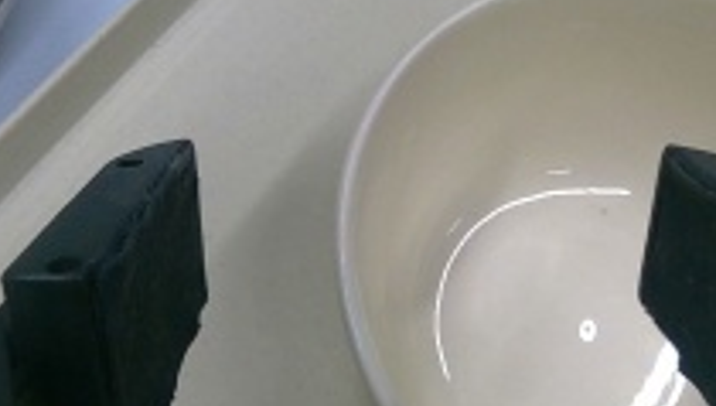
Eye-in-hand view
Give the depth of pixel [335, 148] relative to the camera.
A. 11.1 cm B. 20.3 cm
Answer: B.
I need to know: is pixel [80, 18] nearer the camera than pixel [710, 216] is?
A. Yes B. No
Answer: B.
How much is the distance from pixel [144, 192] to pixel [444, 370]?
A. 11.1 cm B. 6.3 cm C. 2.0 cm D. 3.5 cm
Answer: A.
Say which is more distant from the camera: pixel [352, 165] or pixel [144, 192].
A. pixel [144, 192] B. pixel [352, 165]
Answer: B.
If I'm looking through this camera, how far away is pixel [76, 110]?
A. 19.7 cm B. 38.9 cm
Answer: A.
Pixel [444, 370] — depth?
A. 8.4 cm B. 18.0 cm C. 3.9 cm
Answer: B.
